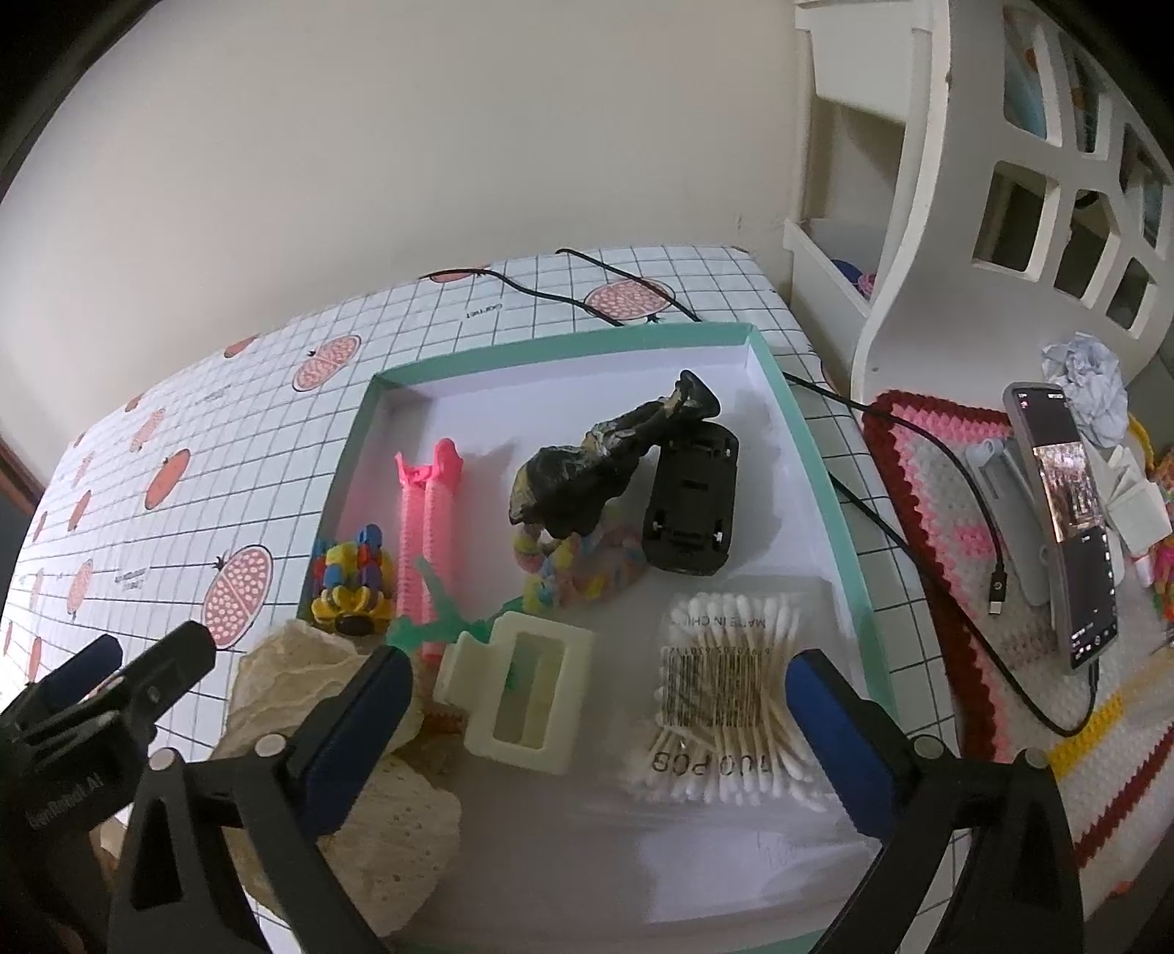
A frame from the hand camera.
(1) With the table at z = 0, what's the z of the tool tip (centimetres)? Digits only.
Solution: 5.3
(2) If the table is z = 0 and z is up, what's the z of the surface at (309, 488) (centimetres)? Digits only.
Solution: 0.0
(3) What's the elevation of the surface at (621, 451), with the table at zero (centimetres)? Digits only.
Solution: 5.0
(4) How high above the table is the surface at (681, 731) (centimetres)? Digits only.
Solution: 3.1
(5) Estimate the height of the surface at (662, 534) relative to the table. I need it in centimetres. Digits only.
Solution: 3.0
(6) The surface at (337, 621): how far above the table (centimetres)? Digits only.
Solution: 3.1
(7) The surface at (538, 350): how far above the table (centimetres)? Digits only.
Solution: 2.6
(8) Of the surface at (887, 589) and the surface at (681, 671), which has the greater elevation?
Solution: surface at (681, 671)
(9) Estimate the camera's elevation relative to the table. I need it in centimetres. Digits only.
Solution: 18.1
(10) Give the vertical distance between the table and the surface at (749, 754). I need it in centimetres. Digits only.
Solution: 3.3
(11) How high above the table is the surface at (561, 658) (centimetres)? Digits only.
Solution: 3.3
